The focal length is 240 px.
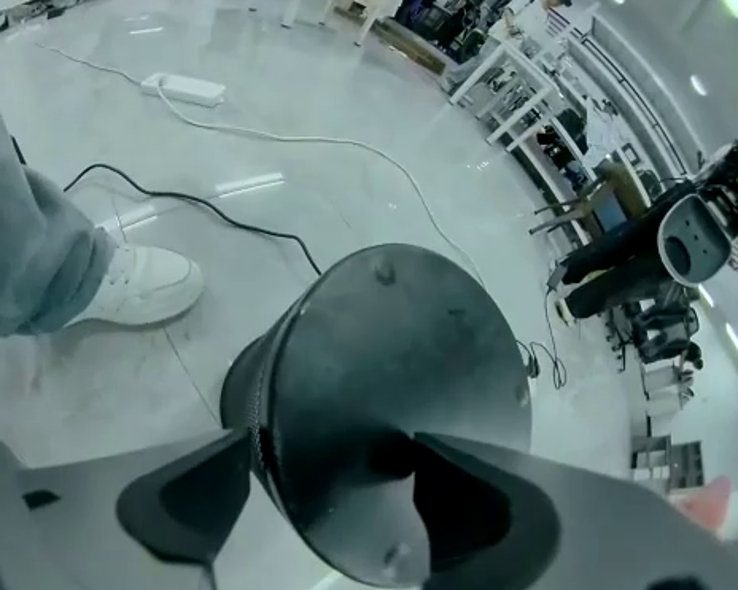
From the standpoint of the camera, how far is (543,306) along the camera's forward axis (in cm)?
100.1

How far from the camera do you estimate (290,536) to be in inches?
9.20

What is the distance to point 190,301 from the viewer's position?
264mm

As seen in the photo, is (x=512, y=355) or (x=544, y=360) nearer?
(x=512, y=355)

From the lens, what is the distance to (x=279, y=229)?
41.9 centimetres

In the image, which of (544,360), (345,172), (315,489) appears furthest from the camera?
(544,360)

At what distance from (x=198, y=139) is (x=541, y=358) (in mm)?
1235

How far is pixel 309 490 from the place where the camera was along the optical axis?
3.02 inches

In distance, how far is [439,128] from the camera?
49.81 inches

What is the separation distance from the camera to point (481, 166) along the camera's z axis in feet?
4.432

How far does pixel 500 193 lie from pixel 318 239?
130.7 centimetres

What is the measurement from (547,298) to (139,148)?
1.573 m

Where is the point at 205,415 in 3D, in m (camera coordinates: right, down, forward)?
(-0.211, 0.158, 0.246)

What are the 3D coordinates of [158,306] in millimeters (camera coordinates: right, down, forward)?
(-259, 8, 230)

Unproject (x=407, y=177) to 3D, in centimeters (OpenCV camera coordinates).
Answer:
(13.2, -38.1, 75.3)

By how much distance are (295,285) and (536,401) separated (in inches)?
33.00

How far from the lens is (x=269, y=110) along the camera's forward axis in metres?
0.559

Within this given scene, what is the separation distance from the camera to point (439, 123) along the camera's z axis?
132.0 cm

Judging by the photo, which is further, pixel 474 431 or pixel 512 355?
pixel 512 355

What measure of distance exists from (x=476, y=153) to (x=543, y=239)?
71.8 centimetres

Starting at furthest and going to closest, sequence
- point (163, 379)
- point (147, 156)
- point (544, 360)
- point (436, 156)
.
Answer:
point (436, 156)
point (544, 360)
point (147, 156)
point (163, 379)

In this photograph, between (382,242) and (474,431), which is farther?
(382,242)
